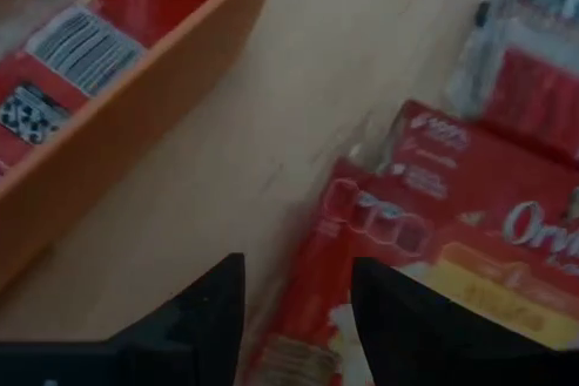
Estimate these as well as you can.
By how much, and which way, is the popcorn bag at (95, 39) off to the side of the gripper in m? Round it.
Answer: left 0.08
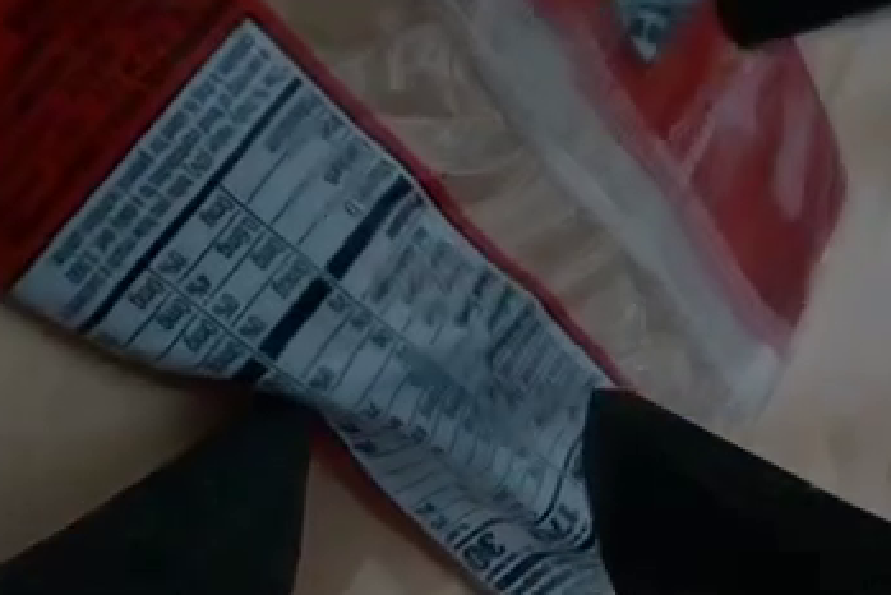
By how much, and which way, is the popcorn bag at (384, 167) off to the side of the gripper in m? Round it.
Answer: left 0.01
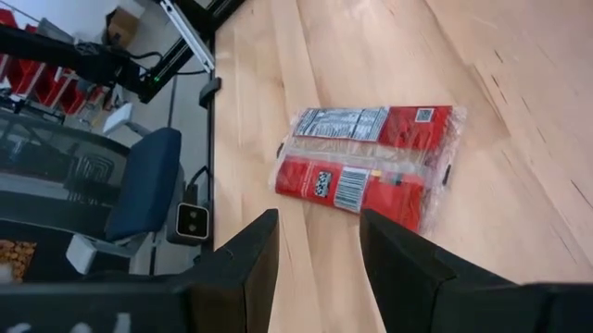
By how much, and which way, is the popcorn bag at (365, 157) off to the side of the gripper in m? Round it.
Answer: right 0.05
